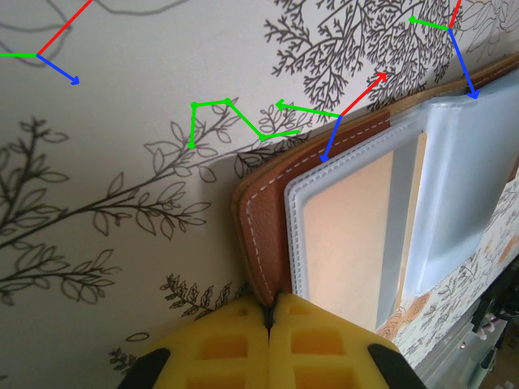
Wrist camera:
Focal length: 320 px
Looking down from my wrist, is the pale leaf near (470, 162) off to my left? no
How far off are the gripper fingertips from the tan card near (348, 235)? 3.3 centimeters
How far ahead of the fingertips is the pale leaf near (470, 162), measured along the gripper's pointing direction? 4.7 centimeters
